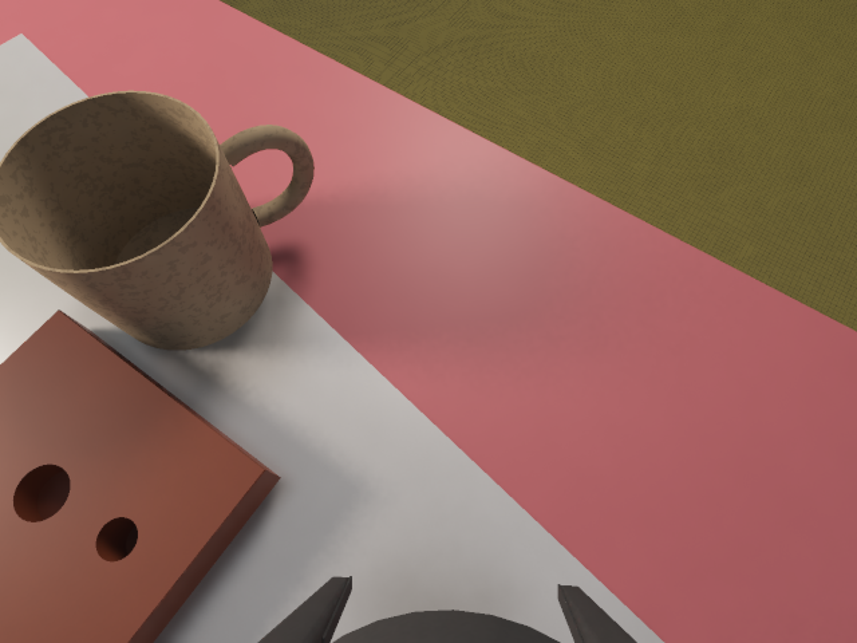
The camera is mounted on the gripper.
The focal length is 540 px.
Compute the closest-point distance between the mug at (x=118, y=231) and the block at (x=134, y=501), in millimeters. 9
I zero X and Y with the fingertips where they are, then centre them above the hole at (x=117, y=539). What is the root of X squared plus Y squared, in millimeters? 128
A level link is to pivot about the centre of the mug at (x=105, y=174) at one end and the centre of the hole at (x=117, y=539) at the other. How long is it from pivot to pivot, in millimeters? 127
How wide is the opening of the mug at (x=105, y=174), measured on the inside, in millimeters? 84
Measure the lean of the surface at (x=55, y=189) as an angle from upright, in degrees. 1
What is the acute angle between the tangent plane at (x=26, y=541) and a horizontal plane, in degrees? 0
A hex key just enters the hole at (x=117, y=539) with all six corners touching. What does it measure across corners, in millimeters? 16
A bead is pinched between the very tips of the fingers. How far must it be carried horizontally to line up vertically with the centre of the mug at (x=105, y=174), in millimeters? 192
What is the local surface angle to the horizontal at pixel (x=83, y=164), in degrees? 89
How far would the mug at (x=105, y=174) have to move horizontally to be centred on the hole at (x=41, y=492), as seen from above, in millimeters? 114
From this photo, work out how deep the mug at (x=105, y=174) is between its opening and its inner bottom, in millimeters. 77
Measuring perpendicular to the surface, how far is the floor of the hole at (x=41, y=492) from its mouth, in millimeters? 14
